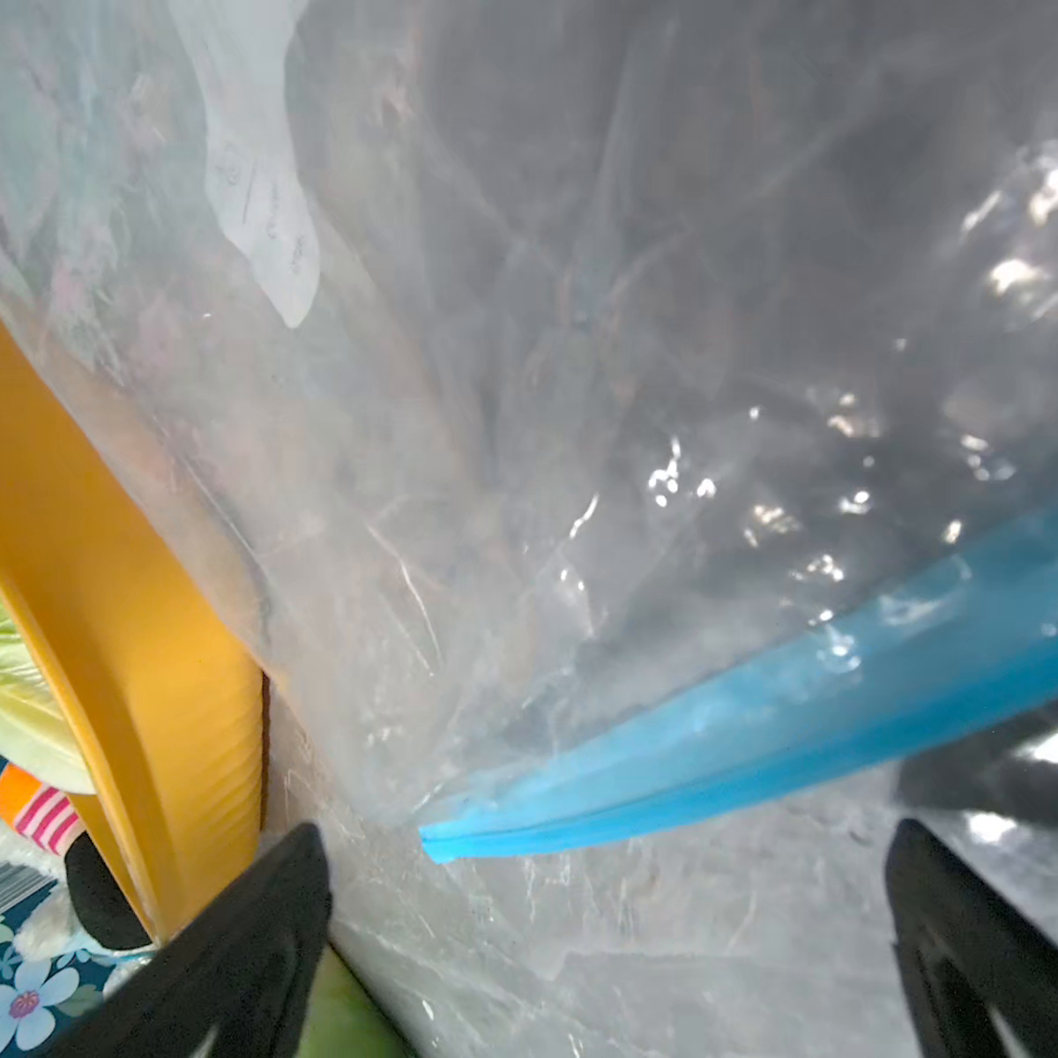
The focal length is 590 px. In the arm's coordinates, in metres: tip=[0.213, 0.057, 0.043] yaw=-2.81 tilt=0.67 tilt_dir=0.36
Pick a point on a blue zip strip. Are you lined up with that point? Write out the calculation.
Blue zip strip: pixel (732, 740)
Where the gripper would land if it went straight down: (702, 719)
Error right in the image ≈ 0.006 m
Error up in the image ≈ 0.000 m
Image right, in the arm's axes = (cos(yaw), sin(yaw)) = (cos(-2.81), sin(-2.81)) = (-0.946, -0.326)
Image up, in the arm's axes = (-sin(yaw), cos(yaw)) = (0.326, -0.946)
Move = error right · image right + error up · image up = 0.006 · (-0.946, -0.326) + 0.000 · (0.326, -0.946) = (-0.006, -0.002) m
Target = tip + move = (0.213, 0.057) + (-0.006, -0.002) = (0.207, 0.055) m
Distance to move = √((-0.006)² + (-0.002)²) = 0.006 m
Lined up (within 0.02 m)? 0.006 < 0.02, so yes
